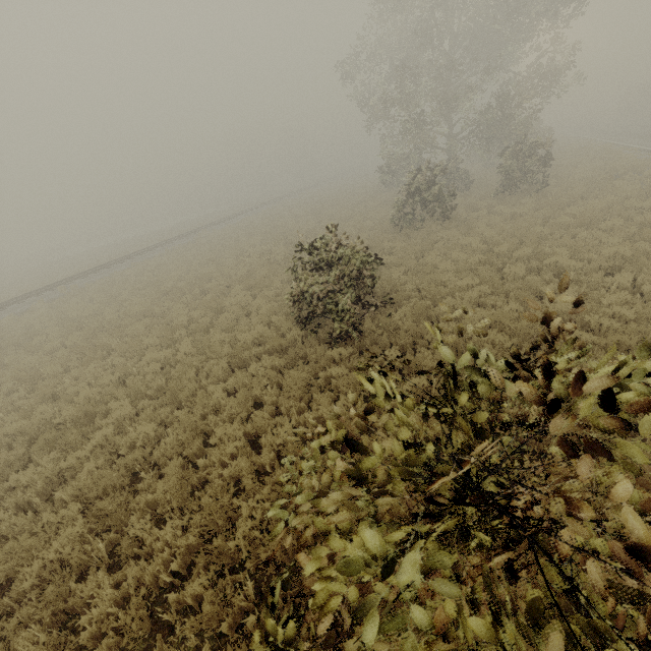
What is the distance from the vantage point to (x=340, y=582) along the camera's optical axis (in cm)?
179

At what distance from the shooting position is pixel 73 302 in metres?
18.8

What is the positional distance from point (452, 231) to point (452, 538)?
14900 millimetres

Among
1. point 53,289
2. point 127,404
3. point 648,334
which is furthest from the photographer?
point 53,289

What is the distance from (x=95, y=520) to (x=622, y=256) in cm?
1418

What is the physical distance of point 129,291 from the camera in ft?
59.4

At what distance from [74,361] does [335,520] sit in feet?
46.5

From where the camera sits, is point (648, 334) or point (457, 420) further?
point (648, 334)

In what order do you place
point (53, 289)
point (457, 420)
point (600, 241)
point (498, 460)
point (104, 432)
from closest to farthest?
point (457, 420) < point (498, 460) < point (104, 432) < point (600, 241) < point (53, 289)

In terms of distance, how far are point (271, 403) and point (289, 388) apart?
537 mm

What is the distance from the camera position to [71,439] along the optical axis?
7.26 meters

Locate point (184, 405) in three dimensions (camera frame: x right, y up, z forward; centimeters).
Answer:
(-356, -202, 823)

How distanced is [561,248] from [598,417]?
37.2ft

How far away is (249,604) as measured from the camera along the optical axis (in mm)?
4035

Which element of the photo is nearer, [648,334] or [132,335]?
[648,334]

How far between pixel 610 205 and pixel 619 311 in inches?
370

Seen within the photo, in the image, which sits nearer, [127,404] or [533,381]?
[533,381]

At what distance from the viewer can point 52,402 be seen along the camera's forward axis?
32.6 feet

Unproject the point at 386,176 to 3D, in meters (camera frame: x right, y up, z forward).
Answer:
(4.92, 12.11, 26.45)

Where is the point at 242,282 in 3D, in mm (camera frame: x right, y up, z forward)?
(-3932, 2050, 15438)

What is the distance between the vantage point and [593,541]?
153 cm

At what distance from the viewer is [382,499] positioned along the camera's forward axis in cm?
157
